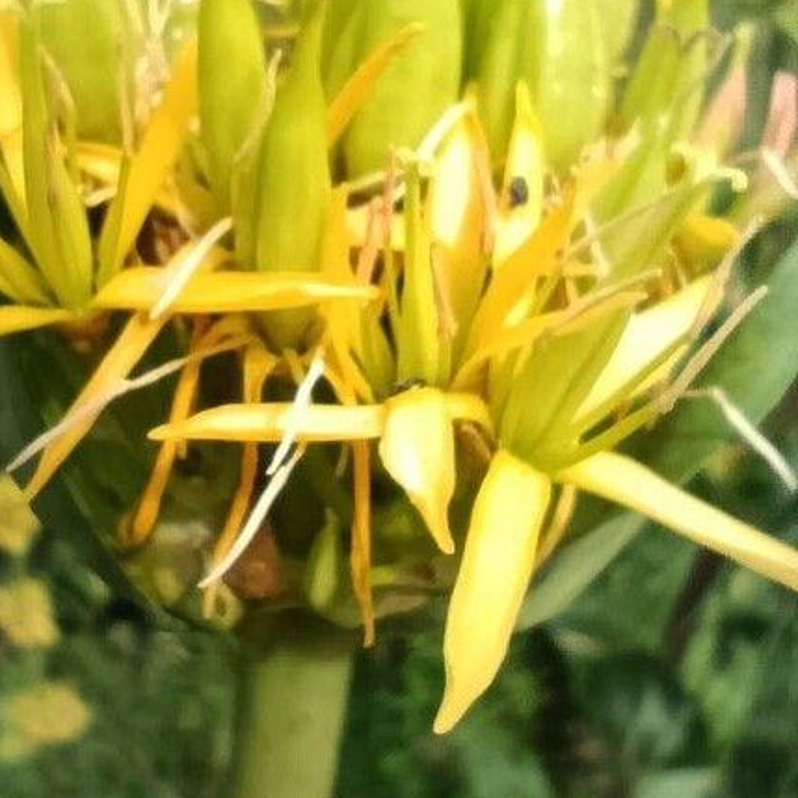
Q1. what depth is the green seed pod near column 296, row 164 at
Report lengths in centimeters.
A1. about 19.5 cm

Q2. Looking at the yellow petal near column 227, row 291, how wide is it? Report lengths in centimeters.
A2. about 0.3 cm

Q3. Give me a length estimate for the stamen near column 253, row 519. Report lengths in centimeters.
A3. about 1.4 cm

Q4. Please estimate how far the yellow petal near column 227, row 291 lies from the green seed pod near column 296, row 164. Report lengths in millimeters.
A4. about 12 mm

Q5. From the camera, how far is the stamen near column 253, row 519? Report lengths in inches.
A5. about 7.8 in

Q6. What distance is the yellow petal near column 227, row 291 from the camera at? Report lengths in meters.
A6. about 0.197 m

